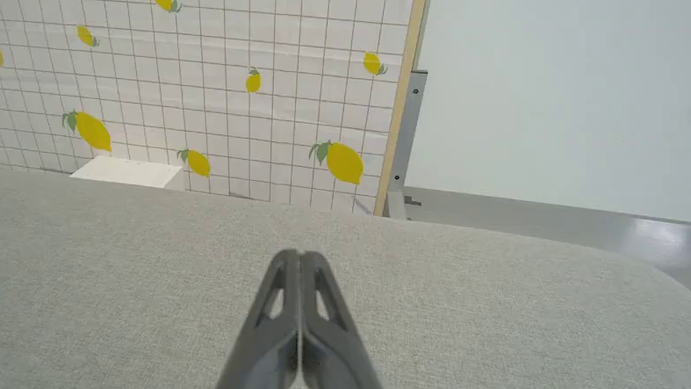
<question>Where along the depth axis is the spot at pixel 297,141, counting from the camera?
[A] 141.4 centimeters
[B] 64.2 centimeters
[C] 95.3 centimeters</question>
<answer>C</answer>
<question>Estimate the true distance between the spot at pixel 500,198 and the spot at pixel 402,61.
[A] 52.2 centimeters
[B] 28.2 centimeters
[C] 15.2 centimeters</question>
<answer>A</answer>
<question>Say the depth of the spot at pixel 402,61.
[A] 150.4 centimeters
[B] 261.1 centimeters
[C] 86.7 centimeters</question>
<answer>C</answer>
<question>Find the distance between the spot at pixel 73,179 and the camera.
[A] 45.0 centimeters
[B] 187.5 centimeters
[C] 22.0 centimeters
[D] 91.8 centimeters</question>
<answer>A</answer>
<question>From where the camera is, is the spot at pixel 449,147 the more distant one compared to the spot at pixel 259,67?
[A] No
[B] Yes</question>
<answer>B</answer>
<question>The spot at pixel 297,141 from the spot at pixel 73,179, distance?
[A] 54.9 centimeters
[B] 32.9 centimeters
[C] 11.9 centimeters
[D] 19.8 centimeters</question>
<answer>A</answer>
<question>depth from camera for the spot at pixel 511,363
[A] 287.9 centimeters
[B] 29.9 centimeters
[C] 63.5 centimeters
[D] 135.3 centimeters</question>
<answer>B</answer>
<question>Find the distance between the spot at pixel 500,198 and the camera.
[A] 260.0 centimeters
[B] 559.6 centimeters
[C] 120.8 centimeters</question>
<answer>C</answer>
